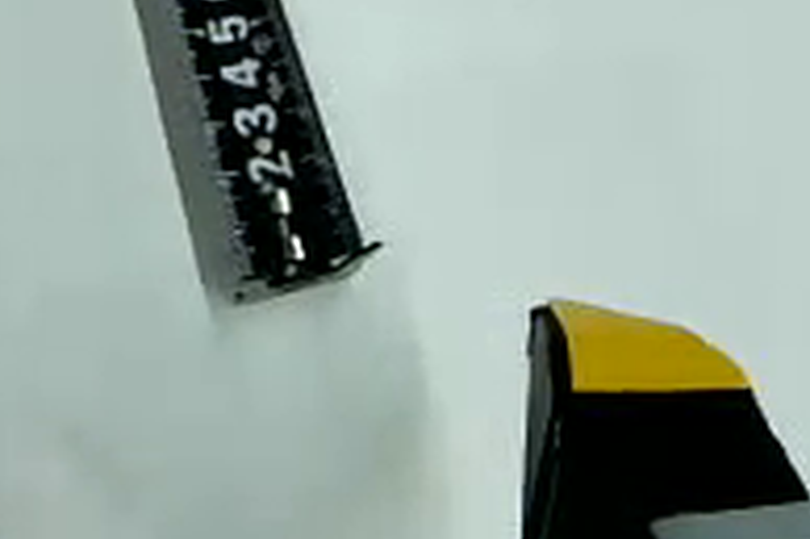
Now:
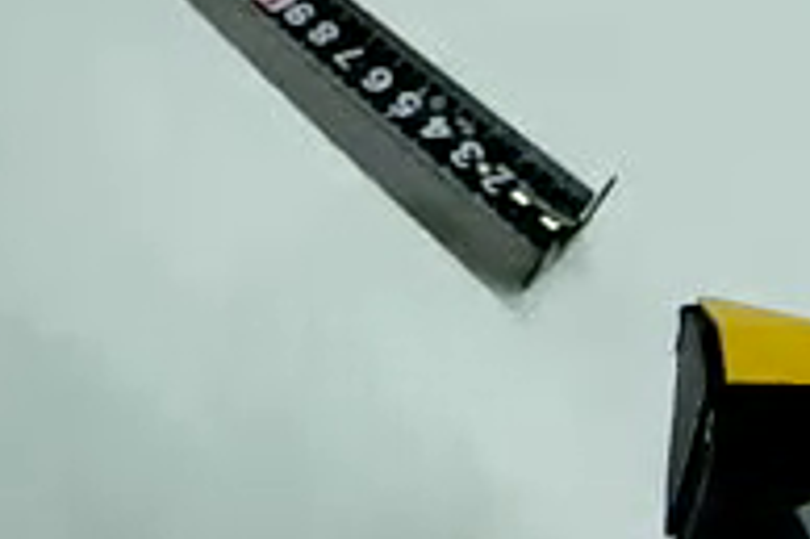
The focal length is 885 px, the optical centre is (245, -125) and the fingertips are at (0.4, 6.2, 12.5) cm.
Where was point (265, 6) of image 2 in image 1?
out of view
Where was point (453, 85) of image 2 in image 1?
[286, 32]
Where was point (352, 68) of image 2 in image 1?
out of view
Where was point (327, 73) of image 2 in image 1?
out of view
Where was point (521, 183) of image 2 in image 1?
[293, 184]
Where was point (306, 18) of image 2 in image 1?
out of view
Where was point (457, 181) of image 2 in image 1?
[221, 147]
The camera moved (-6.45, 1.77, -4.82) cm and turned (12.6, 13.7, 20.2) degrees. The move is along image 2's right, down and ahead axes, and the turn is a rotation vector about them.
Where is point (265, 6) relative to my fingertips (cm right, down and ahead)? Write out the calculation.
Same point in image 1: out of view, so can't triangulate
Estimated depth ≈ 23.4 cm
Right of the camera = (x − centre x) × depth / focal length = (265 − 245) × 23.4 / 885 = 0.5 cm
Down from the camera = (y − centre y) × depth / focal length = (6 − (-125)) × 23.4 / 885 = 3.5 cm
Offset = (right, down, depth) − fingertips = (0.5, 3.5, 23.4) − (0.4, 6.2, 12.5) = (0.1, -2.7, 10.9) cm
Between the fingers? no
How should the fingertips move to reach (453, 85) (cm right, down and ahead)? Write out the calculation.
Same point in image 1: (286, 32)
Lens distortion: small
Corrected for the turn = (286, 32) rotated by (-12.6, -13.7, -20.2) degrees = (164, 256)
Parallax in x = 164 − 453 = -289 px
Pixels from centre = 164 − 245 = -81 px
Depth = (focal length × move right − pixels from centre × move ahead) / parallax = (885 × (-6.45) − (-81) × (-4.82)) / (-289) = (-5708.25 − 390.42) / (-289) = -6098.67 / (-289) = 21.1 cm
Right of the camera ≈ 5.1 cm
Down from the camera ≈ 5.2 cm
Offset = (right, down, depth) − fingertips = (5.1, 5.2, 21.1) − (0.4, 6.2, 12.5) = (4.7, -1.0, 8.6) cm
Between the fingers? no
